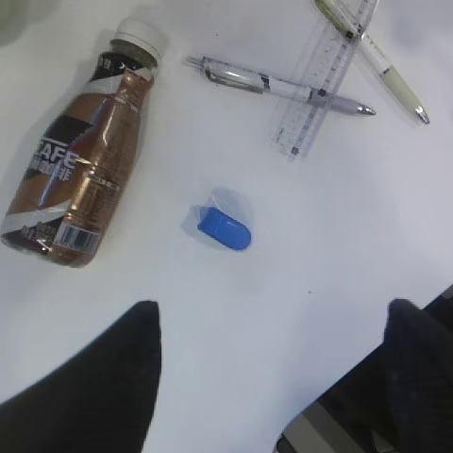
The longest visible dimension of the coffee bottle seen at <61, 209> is 0.160 metres.
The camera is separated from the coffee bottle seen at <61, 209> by 0.274 metres.
